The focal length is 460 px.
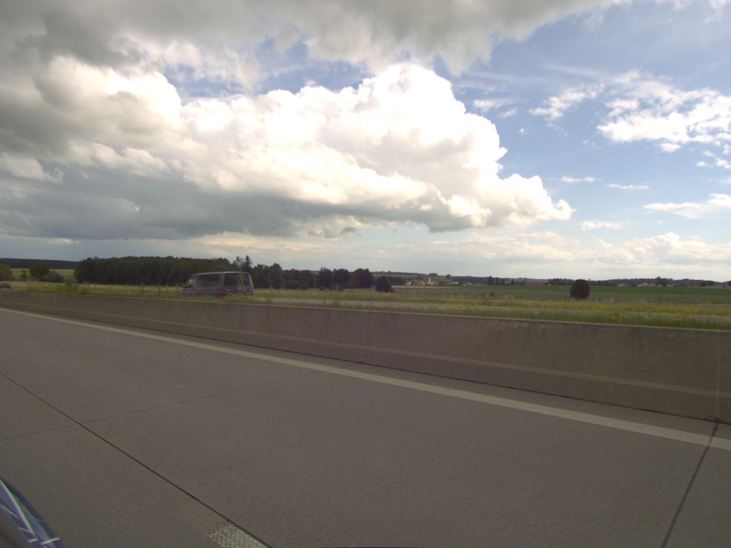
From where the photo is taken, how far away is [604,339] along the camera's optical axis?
5.43m

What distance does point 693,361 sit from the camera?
15.7 ft

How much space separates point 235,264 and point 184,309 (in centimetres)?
192

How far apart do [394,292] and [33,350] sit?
29172mm

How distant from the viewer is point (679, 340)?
4899 millimetres

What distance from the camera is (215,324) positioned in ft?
37.7

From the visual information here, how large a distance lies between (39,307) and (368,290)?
23.2 metres

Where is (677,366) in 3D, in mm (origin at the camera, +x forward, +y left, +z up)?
(4876, -3394, -982)

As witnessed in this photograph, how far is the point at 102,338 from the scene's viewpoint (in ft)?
38.6

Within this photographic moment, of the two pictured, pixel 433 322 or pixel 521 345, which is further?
pixel 433 322

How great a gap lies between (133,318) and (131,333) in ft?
6.85

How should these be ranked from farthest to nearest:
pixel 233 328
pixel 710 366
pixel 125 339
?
pixel 125 339 → pixel 233 328 → pixel 710 366

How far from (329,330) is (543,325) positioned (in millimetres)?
4060

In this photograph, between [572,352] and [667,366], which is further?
[572,352]

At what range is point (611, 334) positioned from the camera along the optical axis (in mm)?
5362

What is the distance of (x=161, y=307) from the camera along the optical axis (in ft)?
44.7

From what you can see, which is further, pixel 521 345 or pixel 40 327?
pixel 40 327

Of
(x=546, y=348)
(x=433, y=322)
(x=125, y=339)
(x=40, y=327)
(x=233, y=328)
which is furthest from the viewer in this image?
(x=40, y=327)

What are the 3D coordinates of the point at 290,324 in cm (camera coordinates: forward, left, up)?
(949, 155, -101)

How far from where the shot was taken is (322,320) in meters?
8.79

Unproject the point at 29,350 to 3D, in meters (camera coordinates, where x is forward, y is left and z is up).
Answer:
(9.85, 7.13, -1.59)

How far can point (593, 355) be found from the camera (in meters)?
5.44

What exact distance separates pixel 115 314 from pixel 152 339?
543 cm
